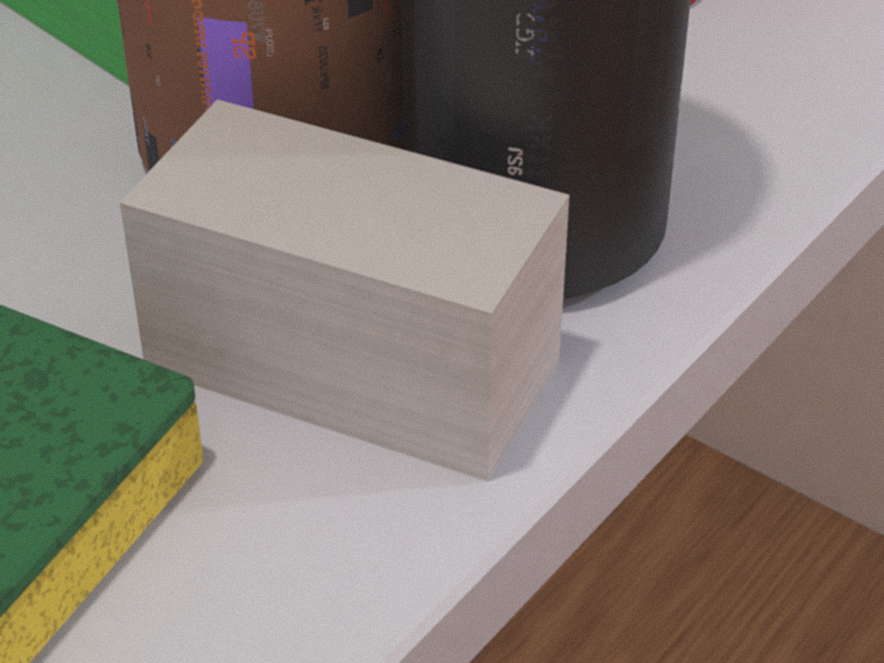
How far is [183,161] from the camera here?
418mm

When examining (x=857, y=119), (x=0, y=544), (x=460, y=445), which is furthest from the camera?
(x=857, y=119)

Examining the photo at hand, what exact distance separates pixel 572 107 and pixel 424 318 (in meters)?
0.064

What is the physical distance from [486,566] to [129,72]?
17.0cm

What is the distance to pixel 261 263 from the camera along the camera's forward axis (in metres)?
0.400

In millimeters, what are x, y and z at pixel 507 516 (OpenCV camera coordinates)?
(15, 41, 406)

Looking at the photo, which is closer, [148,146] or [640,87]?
[640,87]

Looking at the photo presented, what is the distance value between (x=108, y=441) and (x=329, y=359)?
5.4 centimetres

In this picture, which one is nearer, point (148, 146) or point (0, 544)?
point (0, 544)

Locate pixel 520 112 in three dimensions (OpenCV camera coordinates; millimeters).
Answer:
(18, -50, 415)

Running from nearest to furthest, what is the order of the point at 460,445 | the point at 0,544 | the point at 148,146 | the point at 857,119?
1. the point at 0,544
2. the point at 460,445
3. the point at 148,146
4. the point at 857,119

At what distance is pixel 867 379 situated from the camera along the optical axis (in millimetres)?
1414

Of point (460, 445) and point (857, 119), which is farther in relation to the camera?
point (857, 119)

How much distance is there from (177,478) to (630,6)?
145 mm

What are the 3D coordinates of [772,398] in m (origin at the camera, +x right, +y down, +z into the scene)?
(0.272, 0.055, 1.492)

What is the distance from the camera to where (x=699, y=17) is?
558 millimetres

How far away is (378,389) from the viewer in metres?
0.409

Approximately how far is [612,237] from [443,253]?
0.066m

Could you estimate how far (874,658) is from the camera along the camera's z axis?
1403 millimetres

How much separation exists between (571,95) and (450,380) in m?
0.071

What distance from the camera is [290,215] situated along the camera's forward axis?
403mm

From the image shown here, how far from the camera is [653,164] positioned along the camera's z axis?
439 mm

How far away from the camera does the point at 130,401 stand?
39.5 cm
